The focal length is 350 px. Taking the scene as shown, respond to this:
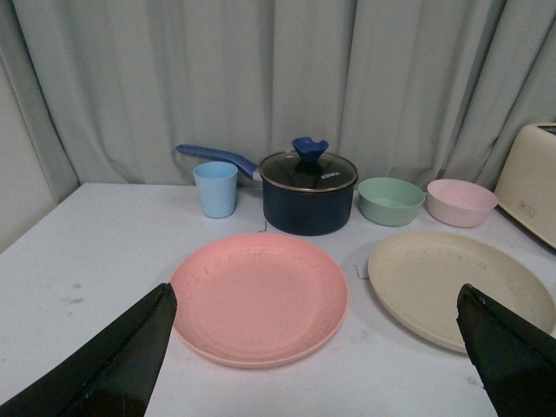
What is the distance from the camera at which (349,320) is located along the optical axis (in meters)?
0.429

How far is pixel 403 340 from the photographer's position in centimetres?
40.3

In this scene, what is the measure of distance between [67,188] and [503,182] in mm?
856

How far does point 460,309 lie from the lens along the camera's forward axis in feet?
0.326

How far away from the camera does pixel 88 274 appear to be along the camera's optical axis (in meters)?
0.496

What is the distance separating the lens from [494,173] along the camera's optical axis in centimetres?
68.6

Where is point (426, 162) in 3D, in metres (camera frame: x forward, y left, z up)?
(0.691, -0.297, 0.103)

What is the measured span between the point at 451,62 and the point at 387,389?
51.9 cm

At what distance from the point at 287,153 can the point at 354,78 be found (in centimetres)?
17.0

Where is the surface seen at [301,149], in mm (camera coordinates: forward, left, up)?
(569, -38, 104)

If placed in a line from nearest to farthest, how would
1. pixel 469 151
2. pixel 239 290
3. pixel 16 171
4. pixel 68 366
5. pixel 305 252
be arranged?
pixel 68 366, pixel 239 290, pixel 305 252, pixel 16 171, pixel 469 151

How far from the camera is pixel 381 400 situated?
0.341 metres

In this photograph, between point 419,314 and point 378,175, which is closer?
point 419,314

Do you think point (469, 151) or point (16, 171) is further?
point (469, 151)

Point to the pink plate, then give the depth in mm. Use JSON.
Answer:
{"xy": [259, 296], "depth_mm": 461}

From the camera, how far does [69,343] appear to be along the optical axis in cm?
39.3

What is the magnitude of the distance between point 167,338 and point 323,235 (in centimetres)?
50.3

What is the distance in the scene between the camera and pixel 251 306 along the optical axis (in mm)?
444

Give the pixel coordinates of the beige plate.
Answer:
(456,281)
